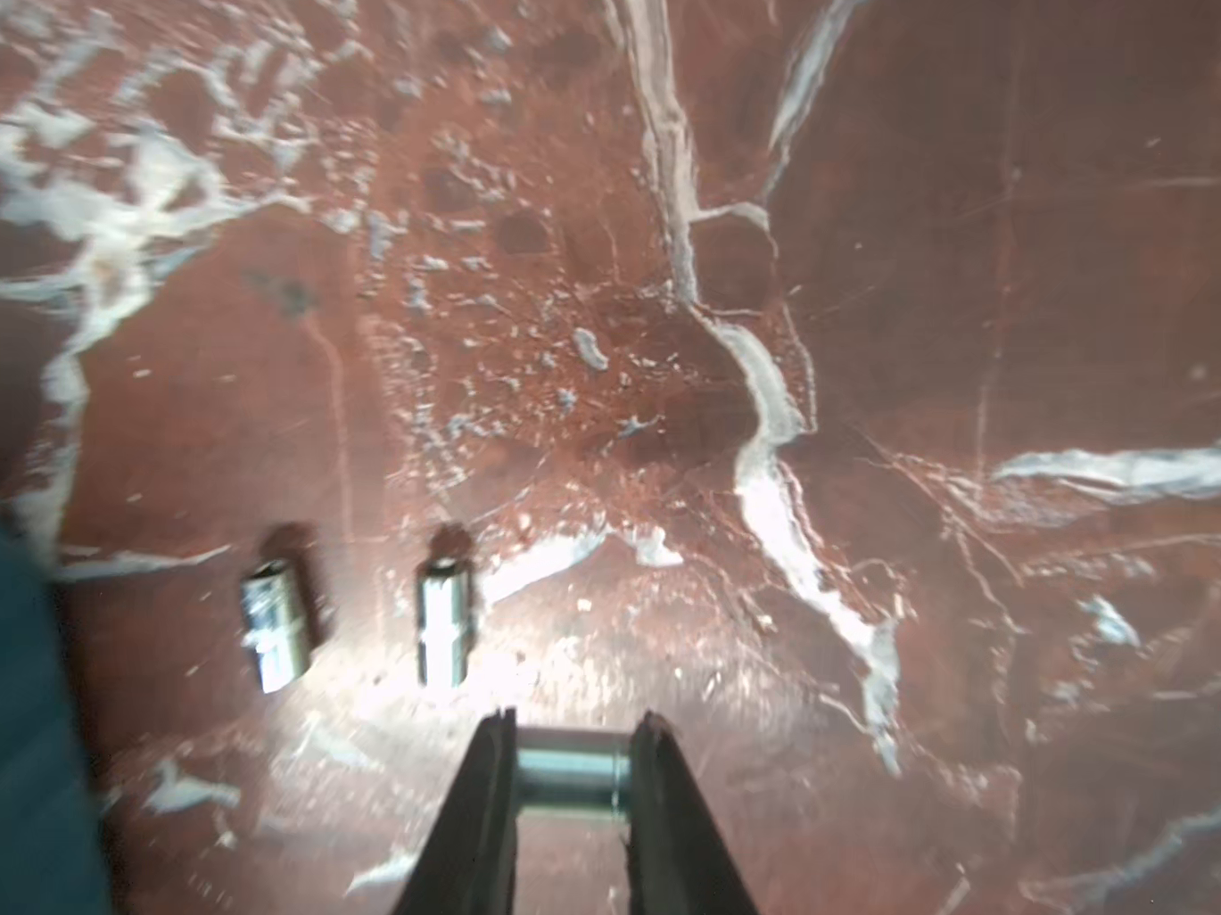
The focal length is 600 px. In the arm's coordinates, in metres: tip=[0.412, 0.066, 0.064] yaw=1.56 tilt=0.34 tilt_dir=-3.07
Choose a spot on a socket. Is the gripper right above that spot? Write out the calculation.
Socket: at (571, 771)
Spot straight below the gripper: (572, 745)
Error right in the image ~ 0.000 m
Error up in the image ~ -0.002 m
Image right, in the arm's axes = (cos(yaw), sin(yaw)) = (cos(1.56), sin(1.56)) = (0.011, 1.000)
Image up, in the arm's axes = (-sin(yaw), cos(yaw)) = (-1.000, 0.011)
Move = error right * image right + error up * image up = 0.000 * (0.011, 1.000) + (-0.002) * (-1.000, 0.011) = (0.002, 0.000) m
Target = tip + move = (0.412, 0.066) + (0.002, 0.000) = (0.414, 0.066) m
Distance to move = sqrt(0.002**2 + 0.000**2) = 0.002 m
Lined up (within 0.02 m)? 0.002 < 0.02, so yes
